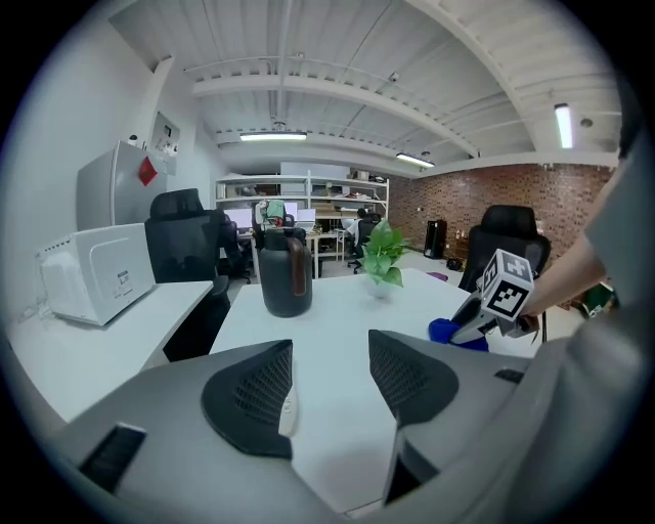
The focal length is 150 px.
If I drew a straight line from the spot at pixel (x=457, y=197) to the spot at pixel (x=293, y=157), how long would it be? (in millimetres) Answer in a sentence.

A string stretched from the spot at pixel (x=457, y=197) to the spot at pixel (x=293, y=157) would measure 4258 millimetres.

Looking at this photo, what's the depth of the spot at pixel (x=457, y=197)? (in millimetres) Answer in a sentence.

In camera coordinates, the spot at pixel (x=457, y=197) has a depth of 3206 millimetres.

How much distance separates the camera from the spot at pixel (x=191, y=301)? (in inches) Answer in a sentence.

In this image, the depth of the spot at pixel (x=191, y=301) is roughly 15 inches.

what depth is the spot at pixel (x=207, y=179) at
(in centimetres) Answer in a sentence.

In this image, the depth of the spot at pixel (x=207, y=179) is roughly 213 centimetres.

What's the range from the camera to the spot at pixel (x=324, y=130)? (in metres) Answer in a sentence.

The spot at pixel (x=324, y=130) lies at roughly 2.63 metres from the camera.

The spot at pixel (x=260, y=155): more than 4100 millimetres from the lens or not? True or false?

False.

